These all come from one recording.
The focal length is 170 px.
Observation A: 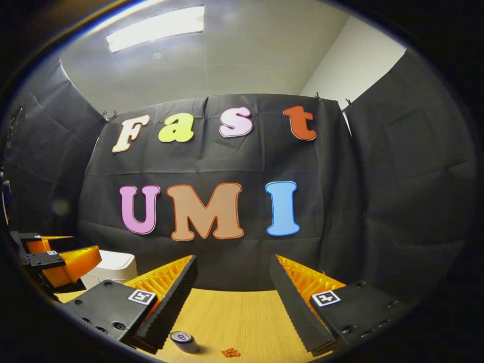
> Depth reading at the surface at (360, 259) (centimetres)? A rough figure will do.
64
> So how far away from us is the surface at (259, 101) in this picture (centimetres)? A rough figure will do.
99
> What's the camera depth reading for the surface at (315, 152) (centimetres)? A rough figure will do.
85
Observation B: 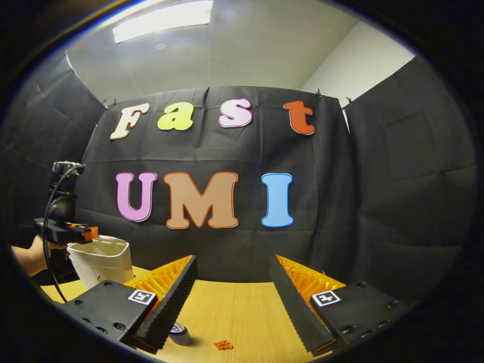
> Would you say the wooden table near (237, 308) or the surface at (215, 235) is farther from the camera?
surface at (215, 235)
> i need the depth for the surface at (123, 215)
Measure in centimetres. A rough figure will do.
73
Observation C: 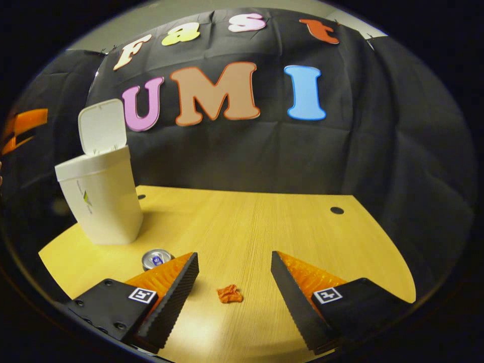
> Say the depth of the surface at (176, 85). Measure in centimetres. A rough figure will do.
59
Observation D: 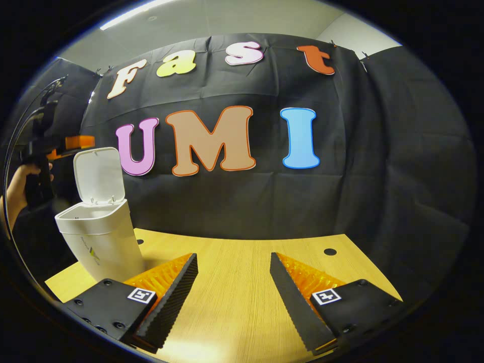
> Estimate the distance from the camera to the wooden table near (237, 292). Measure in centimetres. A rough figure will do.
36
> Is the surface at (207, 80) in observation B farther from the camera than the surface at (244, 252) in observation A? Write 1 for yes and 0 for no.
1
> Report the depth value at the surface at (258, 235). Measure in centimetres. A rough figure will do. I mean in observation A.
72
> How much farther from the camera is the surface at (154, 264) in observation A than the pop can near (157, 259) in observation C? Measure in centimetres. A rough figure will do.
48
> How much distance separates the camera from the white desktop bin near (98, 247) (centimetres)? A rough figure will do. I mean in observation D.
24
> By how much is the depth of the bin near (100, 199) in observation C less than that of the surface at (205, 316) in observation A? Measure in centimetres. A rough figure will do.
13
